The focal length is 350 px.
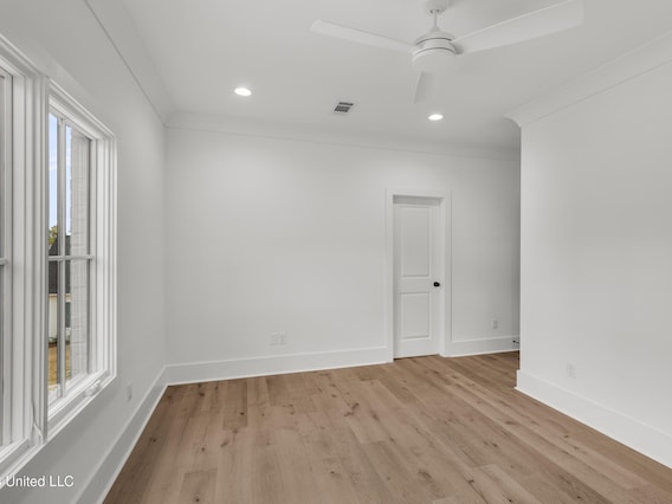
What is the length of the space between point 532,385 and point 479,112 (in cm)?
260

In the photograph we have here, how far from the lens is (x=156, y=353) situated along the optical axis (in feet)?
10.3

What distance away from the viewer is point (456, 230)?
431 cm

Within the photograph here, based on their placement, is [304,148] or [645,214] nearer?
[645,214]

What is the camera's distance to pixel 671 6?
182 cm

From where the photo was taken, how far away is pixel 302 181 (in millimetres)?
3843

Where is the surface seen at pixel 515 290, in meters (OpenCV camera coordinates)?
(2.38, 0.51, 4.53)

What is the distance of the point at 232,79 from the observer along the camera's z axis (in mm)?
2767

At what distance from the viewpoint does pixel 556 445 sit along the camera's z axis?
7.54 ft

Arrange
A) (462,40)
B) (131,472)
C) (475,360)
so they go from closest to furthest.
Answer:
(462,40) → (131,472) → (475,360)

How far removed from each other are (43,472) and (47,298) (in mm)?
640

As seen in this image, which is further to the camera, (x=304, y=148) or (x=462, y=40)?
(x=304, y=148)

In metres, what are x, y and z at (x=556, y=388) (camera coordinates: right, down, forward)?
(1.86, 1.15, 2.85)

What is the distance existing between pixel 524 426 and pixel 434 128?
2.94 meters

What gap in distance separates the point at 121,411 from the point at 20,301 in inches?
49.8

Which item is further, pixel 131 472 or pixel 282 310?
pixel 282 310

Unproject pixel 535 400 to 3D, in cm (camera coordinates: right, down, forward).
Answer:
(177, 131, 301)

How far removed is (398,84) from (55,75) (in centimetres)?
221

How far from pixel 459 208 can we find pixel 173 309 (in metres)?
3.45

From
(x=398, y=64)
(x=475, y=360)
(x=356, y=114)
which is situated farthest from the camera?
(x=475, y=360)

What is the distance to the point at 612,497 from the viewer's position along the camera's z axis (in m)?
1.80

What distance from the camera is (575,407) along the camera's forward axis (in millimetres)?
2681

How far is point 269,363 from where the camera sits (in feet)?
12.2
